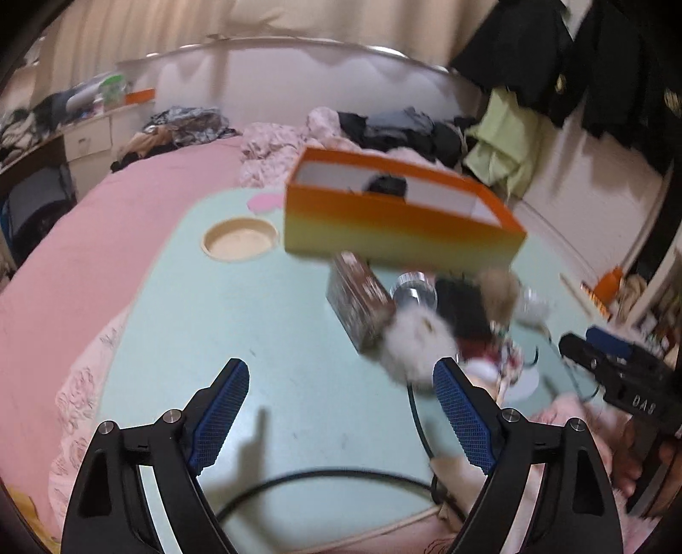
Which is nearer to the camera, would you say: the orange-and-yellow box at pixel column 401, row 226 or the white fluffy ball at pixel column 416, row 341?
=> white fluffy ball
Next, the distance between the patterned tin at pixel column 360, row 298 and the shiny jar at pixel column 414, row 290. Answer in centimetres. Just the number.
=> 5.5
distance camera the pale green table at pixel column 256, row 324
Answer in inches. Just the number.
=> 6.8
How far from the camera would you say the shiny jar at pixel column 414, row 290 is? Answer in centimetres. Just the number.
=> 18.7
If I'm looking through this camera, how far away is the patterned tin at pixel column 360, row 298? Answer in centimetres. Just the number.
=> 15.1
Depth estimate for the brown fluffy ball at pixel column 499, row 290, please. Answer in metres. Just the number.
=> 0.172
